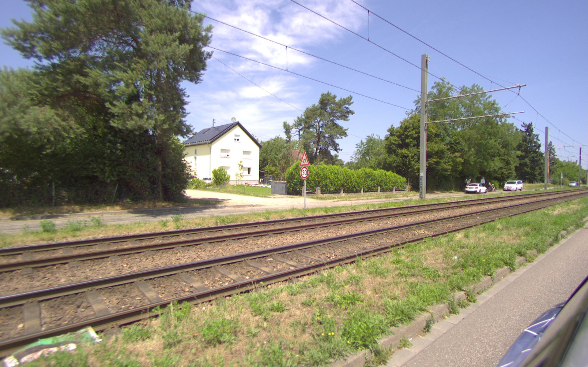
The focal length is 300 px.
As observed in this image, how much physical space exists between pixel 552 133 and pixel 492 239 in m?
61.5

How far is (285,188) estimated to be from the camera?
29339 mm

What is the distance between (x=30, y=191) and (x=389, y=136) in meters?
36.5

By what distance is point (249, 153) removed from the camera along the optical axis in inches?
2205

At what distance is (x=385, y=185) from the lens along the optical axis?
3369 cm

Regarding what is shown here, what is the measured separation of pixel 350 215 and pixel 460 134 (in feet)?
111

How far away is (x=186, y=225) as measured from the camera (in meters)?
10.5

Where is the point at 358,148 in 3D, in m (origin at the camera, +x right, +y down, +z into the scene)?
(17.54, -7.83, 77.94)

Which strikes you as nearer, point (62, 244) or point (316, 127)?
point (62, 244)

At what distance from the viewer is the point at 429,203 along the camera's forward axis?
65.9ft

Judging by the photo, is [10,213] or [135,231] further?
[10,213]

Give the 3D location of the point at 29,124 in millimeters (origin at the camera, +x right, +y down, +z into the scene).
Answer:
(-10180, -2099, 11887)

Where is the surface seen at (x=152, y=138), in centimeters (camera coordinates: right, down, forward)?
(-779, -228, 1726)

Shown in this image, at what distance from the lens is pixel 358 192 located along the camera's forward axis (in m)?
30.6

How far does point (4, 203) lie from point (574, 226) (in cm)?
2259

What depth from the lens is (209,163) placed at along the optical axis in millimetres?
50860

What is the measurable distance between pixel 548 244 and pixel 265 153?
54994 mm

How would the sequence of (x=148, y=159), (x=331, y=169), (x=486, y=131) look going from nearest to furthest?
(x=148, y=159), (x=331, y=169), (x=486, y=131)

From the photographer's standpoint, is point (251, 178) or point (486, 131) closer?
point (486, 131)

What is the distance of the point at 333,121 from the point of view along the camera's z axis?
54272 millimetres

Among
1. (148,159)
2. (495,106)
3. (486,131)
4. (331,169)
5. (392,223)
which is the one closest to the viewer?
(392,223)

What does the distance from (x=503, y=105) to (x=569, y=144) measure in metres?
17.0

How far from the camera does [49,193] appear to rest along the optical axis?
1524cm
